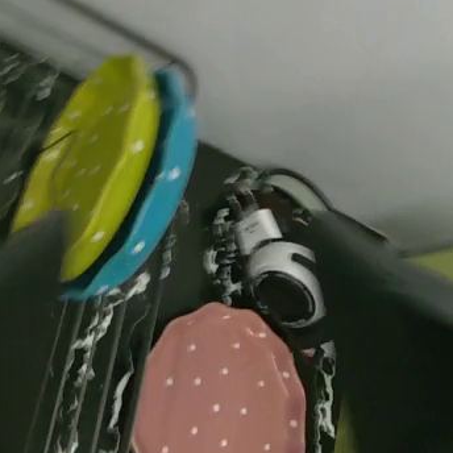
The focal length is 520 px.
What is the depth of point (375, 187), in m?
0.628
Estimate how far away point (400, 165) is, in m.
0.574
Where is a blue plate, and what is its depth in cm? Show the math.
Position in the image: (148, 220)
Opposite edges: (101, 293), (186, 93)
Size in the image = sqrt((186 - 101)^2 + (293 - 93)^2) = 217 px
Physical size: about 14.9 cm
Distance = focal length * physical size / size in the image = 520 * 14.9 / 217 = 35.7 cm
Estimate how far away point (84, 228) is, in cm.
32.8
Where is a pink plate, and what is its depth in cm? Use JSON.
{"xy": [220, 391], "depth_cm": 49.9}
